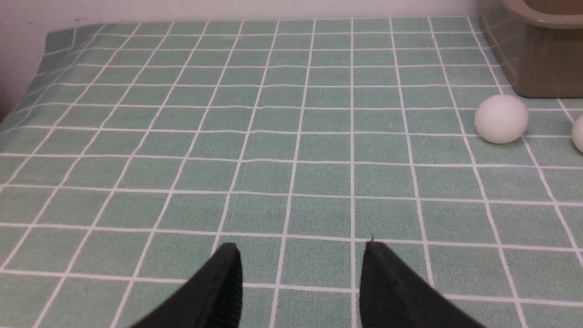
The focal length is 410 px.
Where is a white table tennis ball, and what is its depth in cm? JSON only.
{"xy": [501, 119], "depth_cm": 32.7}
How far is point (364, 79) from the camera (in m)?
0.43
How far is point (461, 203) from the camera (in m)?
0.30
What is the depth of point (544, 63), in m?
0.36
